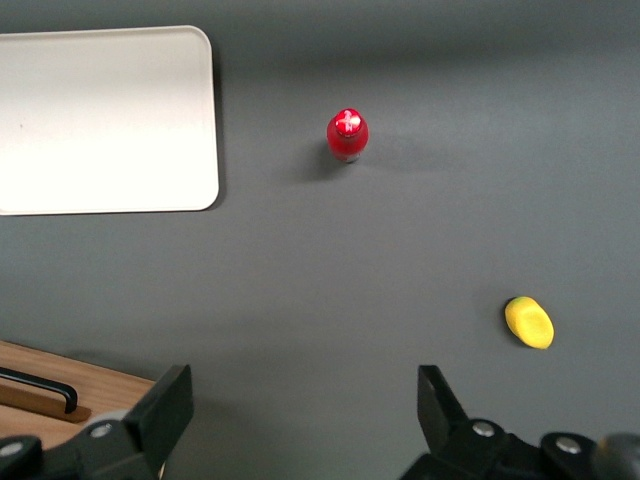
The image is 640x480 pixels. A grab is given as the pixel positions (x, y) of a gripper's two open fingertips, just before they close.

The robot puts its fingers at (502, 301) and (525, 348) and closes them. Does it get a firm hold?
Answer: Yes

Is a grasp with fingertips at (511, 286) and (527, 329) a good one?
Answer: No

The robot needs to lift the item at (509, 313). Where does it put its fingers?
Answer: [[521, 346], [525, 291]]

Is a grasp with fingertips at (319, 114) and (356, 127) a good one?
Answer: No

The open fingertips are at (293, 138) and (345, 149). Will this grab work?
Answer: No

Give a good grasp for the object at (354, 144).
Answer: [[321, 128], [374, 139]]

